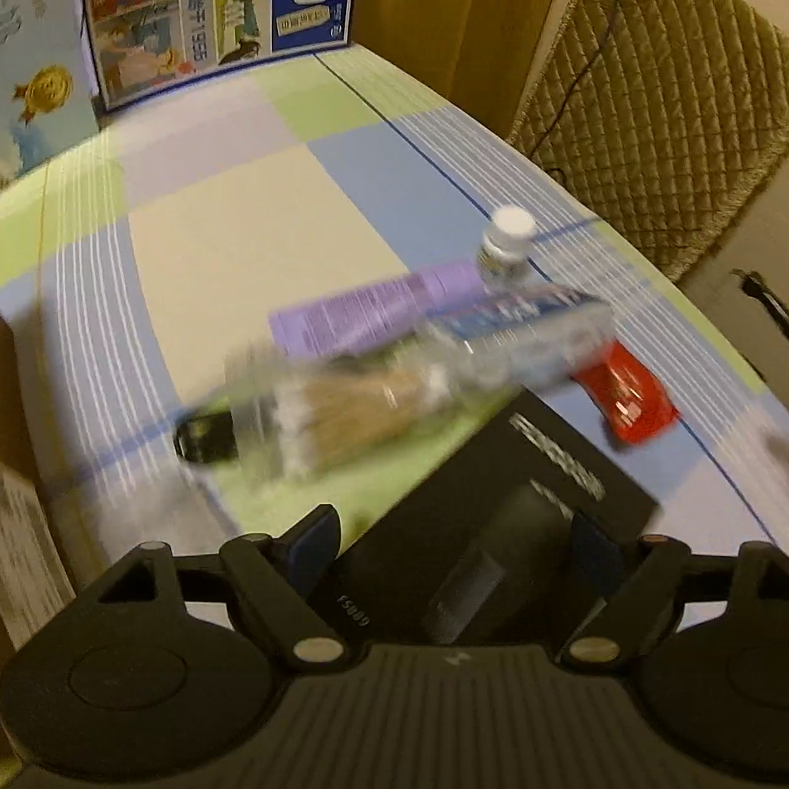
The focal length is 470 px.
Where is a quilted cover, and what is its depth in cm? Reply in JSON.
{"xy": [695, 101], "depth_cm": 51.3}
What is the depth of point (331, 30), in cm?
37.8
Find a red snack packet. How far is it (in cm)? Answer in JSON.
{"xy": [628, 395], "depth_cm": 21.7}
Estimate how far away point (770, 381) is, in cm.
73.6
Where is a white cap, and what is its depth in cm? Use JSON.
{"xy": [509, 232], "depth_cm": 23.6}
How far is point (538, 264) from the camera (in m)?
0.29
